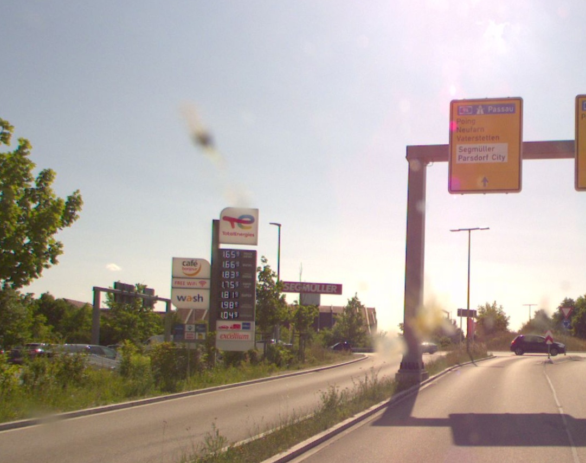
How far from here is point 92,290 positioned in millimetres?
59383

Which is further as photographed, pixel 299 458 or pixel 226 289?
pixel 226 289

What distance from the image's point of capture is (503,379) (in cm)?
1571

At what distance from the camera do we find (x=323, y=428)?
820 cm

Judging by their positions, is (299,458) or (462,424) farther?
(462,424)

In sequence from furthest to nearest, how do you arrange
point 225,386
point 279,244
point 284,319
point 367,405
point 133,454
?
point 279,244 → point 284,319 → point 225,386 → point 367,405 → point 133,454

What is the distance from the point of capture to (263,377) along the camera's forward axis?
58.2 feet

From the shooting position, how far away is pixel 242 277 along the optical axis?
21224 mm

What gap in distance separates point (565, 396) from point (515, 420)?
3.87m

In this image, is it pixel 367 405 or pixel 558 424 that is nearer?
pixel 558 424

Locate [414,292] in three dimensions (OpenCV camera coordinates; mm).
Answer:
(3819, 1795, 16351)

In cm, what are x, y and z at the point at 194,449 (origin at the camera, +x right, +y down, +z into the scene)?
(-127, 285, 732)

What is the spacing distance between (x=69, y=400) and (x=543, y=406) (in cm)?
940

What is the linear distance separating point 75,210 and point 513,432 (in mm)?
10808

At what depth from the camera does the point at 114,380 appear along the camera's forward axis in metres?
13.0

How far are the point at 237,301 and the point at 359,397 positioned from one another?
10.4m

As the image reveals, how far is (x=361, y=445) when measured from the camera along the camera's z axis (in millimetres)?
7059

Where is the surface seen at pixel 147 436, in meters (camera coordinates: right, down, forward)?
(-2.06, 3.00, 8.34)

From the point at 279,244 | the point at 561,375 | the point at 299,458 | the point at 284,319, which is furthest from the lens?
the point at 279,244

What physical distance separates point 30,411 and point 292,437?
519 cm

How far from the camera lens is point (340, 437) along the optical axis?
7.75 meters

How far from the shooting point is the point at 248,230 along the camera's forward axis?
847 inches

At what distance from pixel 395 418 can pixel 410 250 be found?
8284 millimetres
